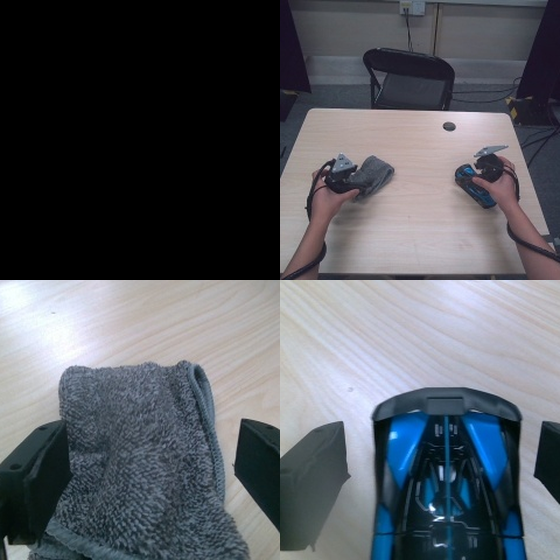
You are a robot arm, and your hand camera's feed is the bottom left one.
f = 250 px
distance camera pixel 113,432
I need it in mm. Roughly 145 millimeters.
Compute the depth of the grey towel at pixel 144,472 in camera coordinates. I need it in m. Roughly 0.110 meters.
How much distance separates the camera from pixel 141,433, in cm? Roughly 14.5 centimeters.
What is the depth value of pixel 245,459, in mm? Roughly 96 millimeters.
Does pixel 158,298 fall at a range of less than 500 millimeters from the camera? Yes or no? Yes.
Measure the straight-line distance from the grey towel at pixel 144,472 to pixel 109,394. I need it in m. Roughly 0.071 meters.
